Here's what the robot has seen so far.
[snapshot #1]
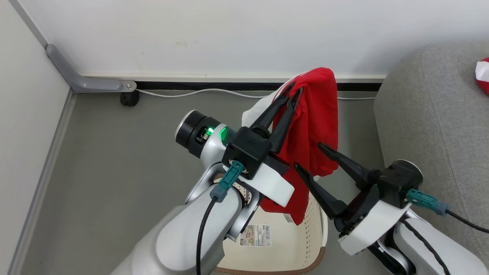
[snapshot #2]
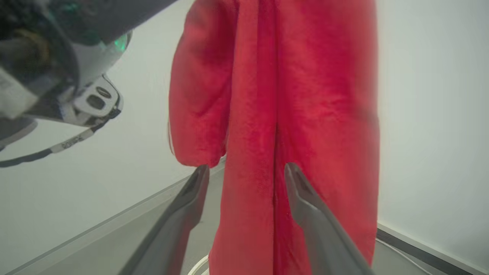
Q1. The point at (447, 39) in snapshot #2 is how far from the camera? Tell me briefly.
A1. The depth is 35.2 cm.

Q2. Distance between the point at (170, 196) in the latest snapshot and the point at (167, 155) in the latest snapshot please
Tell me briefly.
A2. It comes to 20.3 cm.

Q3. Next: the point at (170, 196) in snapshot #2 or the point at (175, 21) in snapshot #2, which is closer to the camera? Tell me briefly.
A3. I'd say the point at (175, 21) in snapshot #2.

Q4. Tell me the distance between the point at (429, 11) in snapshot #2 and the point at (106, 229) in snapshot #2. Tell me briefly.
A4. Estimated: 116.4 cm.

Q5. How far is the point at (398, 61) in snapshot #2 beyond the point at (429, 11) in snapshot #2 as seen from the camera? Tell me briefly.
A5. 7.2 cm farther.

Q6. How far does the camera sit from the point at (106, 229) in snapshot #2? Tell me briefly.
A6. Roughly 72.8 cm from the viewpoint.

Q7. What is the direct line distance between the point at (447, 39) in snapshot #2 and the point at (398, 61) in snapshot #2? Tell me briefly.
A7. About 9.3 cm, straight-line.

